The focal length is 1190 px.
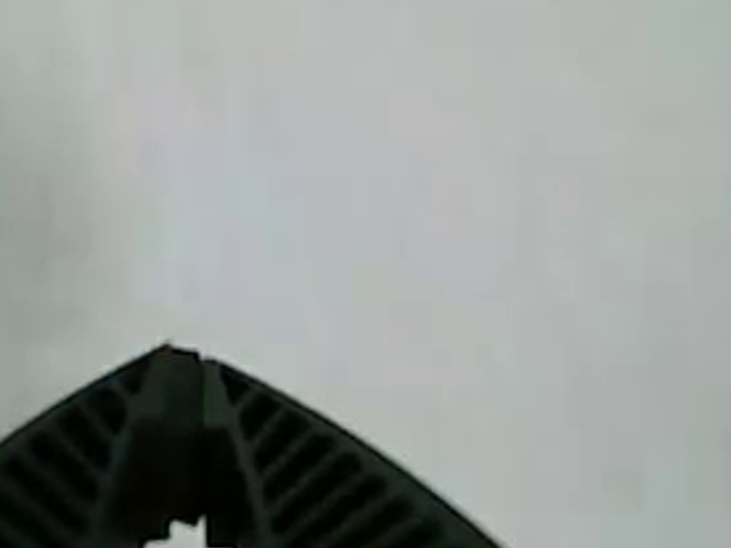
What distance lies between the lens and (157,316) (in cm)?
17.4

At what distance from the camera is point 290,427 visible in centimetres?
11.4

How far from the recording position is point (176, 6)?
0.538 feet

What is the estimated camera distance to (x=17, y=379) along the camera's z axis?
0.177 meters

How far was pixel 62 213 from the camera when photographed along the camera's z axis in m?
0.171

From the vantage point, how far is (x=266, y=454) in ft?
0.367

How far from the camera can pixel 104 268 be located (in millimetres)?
173

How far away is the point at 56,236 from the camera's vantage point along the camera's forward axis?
0.564 ft

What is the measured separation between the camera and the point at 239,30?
164 mm
